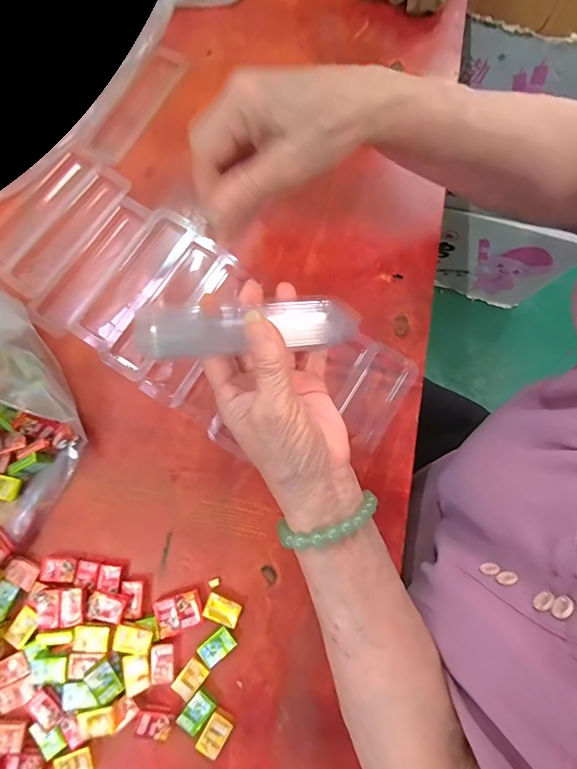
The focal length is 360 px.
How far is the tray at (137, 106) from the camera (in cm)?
34.8
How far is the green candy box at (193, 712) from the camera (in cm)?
25.1
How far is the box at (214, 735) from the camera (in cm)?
25.2
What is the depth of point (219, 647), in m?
0.257
